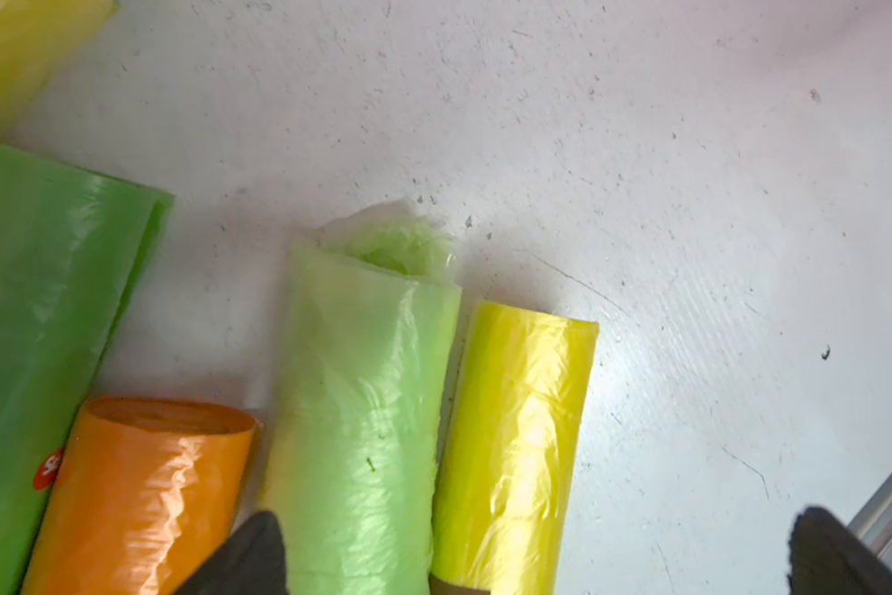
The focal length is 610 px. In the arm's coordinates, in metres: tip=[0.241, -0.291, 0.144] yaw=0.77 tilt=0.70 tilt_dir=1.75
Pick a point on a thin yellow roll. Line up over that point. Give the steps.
Thin yellow roll: at (505, 423)
Where the gripper would land: (408, 431)
Error right in the picture ≈ 0.033 m
Error up in the picture ≈ -0.004 m
Picture right, in the arm's axes = (cos(yaw), sin(yaw)) = (cos(0.77), sin(0.77)) = (0.718, 0.696)
Picture up, in the arm's axes = (-sin(yaw), cos(yaw)) = (-0.696, 0.718)
Move = error right × picture right + error up × picture up = 0.033 × (0.718, 0.696) + (-0.004) × (-0.696, 0.718) = (0.026, 0.020) m
New position = tip + move = (0.241, -0.291) + (0.026, 0.020) = (0.267, -0.271) m
Distance to move = √(0.026² + 0.020²) = 0.033 m
Lined up already (within 0.02 m)? 0.033 ≥ 0.02, so no
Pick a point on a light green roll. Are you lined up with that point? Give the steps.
Light green roll: at (356, 444)
Where the gripper would land: (408, 431)
Error right in the picture ≈ -0.014 m
Error up in the picture ≈ -0.002 m
Picture right, in the arm's axes = (cos(yaw), sin(yaw)) = (cos(0.77), sin(0.77)) = (0.718, 0.696)
Picture up, in the arm's axes = (-sin(yaw), cos(yaw)) = (-0.696, 0.718)
Move = error right × picture right + error up × picture up = -0.014 × (0.718, 0.696) + (-0.002) × (-0.696, 0.718) = (-0.009, -0.011) m
New position = tip + move = (0.241, -0.291) + (-0.009, -0.011) = (0.232, -0.302) m
Distance to move = √((-0.009)² + (-0.011)²) = 0.014 m
Lined up (within 0.02 m)? 0.014 < 0.02, so yes
